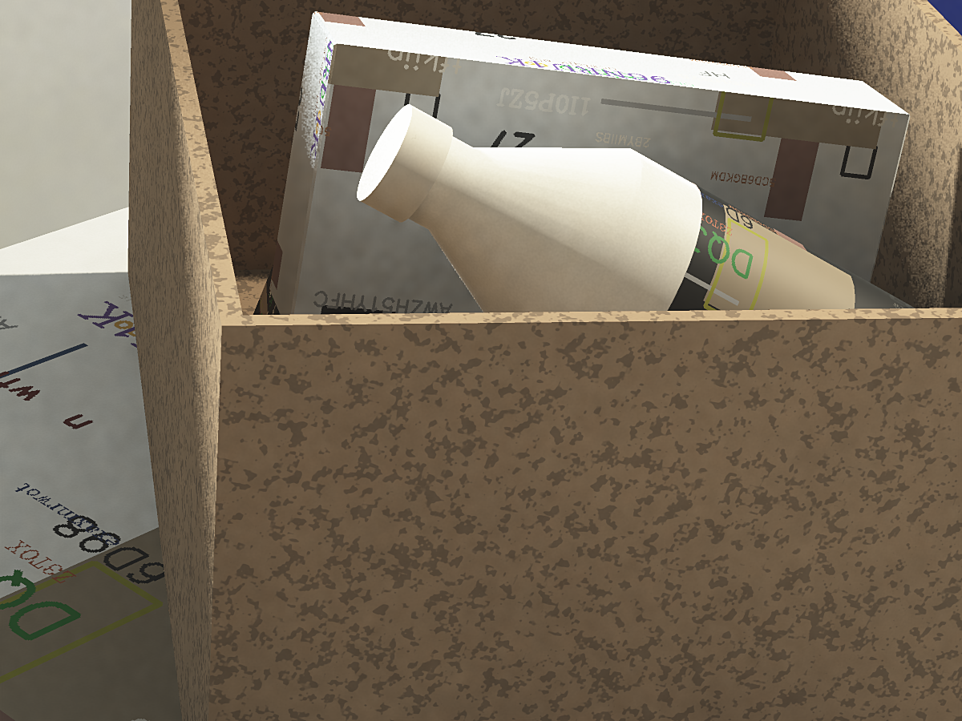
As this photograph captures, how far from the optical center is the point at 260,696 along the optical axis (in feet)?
2.092

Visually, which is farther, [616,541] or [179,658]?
[179,658]

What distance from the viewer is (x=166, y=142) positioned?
76.3 centimetres

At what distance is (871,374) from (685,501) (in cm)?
5.7

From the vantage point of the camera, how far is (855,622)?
661 mm

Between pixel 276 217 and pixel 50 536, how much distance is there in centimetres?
21.7

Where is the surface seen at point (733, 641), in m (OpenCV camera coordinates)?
(0.067, 0.075, 0.656)

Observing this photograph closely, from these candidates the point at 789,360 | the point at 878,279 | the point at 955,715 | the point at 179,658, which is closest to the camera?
the point at 789,360

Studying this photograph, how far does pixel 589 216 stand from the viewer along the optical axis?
671mm

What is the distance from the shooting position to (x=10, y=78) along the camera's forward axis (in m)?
1.096

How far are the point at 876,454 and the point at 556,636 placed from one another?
0.095 meters

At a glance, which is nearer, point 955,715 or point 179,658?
point 955,715

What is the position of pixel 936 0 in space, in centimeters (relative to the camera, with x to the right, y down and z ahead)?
(22.8, -18.0, 123.7)

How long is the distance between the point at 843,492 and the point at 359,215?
0.591 ft

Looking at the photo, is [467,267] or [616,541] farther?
[467,267]

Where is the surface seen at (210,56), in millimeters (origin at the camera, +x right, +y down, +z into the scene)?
(-104, -117, 950)

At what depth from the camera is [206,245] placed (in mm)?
625

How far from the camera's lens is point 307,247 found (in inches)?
29.04

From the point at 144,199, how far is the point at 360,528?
0.949 ft

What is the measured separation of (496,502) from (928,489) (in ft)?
0.377

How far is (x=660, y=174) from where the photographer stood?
2.255ft

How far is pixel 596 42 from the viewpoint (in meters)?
0.976

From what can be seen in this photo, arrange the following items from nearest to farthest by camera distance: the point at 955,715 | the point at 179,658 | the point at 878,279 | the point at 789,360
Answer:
1. the point at 789,360
2. the point at 955,715
3. the point at 179,658
4. the point at 878,279
